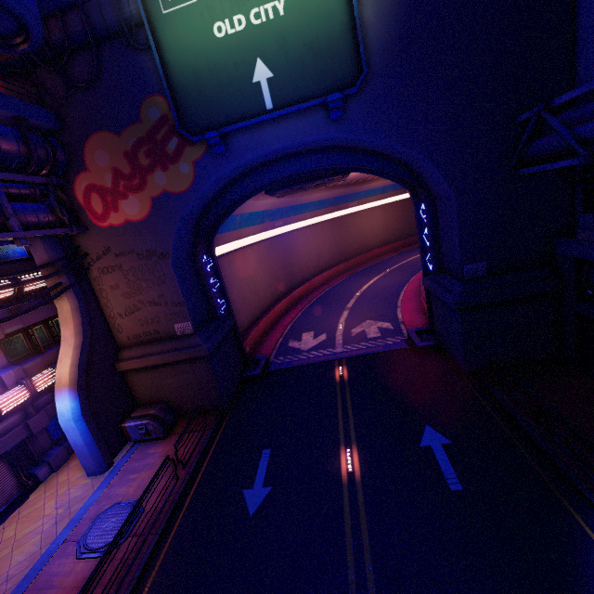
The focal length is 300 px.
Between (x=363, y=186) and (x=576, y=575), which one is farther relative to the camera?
(x=363, y=186)

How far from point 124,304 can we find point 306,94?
1306 centimetres

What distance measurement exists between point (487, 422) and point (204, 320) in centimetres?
1405

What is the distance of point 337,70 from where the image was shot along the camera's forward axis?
36.5 ft

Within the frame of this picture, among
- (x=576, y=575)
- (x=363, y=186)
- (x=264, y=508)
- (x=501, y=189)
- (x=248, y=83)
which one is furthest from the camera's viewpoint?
(x=363, y=186)

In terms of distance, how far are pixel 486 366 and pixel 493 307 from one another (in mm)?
2928

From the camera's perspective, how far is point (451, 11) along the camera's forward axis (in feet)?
35.6

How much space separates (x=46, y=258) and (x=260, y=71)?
12.1 metres

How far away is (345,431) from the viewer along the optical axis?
42.2 feet

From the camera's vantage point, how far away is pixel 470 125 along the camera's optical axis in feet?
38.7

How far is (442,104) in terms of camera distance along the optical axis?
11.7 metres

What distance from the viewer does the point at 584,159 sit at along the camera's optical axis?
8531mm

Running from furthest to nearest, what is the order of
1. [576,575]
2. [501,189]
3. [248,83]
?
[501,189] → [248,83] → [576,575]

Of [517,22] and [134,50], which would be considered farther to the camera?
[134,50]

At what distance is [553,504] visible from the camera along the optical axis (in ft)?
27.2

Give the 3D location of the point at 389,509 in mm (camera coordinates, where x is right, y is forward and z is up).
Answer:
(2874, 9242, -6599)

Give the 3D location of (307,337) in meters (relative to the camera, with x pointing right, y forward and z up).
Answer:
(0.85, 23.58, -3.21)

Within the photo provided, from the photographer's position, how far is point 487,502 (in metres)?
8.74

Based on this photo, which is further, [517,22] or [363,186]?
[363,186]

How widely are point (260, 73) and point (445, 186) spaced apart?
8.72 m

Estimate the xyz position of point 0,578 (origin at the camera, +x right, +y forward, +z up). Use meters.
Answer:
(-9.89, 9.91, -9.40)

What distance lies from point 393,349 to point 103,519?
1591 cm

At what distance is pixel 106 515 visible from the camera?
11.2 metres
